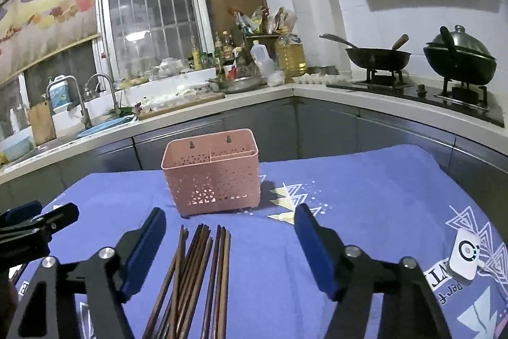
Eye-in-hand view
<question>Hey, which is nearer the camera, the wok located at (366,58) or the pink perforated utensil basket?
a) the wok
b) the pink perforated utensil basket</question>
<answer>b</answer>
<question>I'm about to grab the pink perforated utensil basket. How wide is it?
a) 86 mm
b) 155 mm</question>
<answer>b</answer>
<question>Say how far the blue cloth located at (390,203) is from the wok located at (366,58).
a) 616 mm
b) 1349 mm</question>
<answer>a</answer>
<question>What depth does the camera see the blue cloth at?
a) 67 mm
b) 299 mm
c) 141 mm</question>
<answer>b</answer>
